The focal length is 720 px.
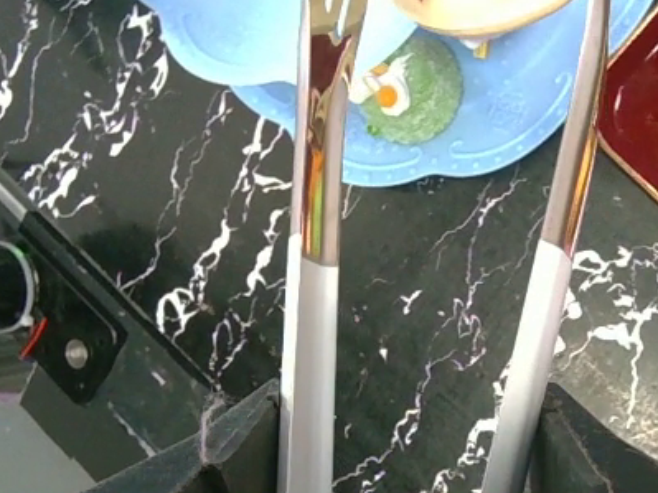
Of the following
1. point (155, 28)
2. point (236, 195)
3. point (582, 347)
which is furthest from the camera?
point (155, 28)

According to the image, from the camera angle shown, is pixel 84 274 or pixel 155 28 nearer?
pixel 155 28

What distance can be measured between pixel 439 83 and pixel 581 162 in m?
0.24

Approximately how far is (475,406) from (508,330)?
4.6cm

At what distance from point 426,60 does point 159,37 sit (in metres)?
0.21

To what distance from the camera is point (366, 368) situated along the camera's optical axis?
413 mm

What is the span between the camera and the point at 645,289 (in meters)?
0.33

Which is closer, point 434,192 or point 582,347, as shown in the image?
point 582,347

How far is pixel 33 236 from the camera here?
21.91 inches

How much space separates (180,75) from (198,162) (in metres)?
0.06

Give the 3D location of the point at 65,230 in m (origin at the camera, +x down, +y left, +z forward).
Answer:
(-0.010, 0.182, 0.542)

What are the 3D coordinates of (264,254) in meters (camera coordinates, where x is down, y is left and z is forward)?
(0.006, 0.037, 0.451)

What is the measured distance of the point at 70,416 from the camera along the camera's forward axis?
0.54 m

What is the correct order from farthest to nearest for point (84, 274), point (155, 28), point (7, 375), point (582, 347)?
point (7, 375)
point (84, 274)
point (155, 28)
point (582, 347)

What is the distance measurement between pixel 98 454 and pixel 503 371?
312 millimetres

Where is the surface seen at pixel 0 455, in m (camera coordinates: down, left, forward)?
(0.164, 0.252, 0.589)

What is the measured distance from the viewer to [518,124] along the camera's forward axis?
0.35 meters

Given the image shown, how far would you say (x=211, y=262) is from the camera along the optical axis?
1.550 ft

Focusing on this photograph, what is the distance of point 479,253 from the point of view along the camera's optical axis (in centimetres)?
37.6

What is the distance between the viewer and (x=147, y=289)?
0.50 metres

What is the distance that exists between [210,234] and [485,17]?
12.44 inches

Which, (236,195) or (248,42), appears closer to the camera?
(248,42)

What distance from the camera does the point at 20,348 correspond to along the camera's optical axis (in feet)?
1.85
